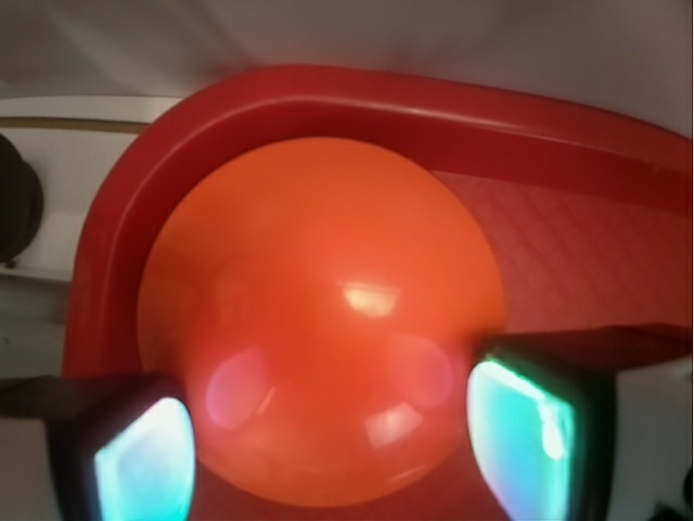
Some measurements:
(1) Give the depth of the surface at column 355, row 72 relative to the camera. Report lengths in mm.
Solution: about 84 millimetres
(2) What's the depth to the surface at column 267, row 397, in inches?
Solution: about 2.5 inches
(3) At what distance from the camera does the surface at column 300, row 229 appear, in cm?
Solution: about 6.5 centimetres
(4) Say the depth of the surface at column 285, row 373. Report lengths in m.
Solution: about 0.064 metres
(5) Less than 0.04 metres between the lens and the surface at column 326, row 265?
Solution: no
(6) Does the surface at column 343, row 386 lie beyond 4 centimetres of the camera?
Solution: yes
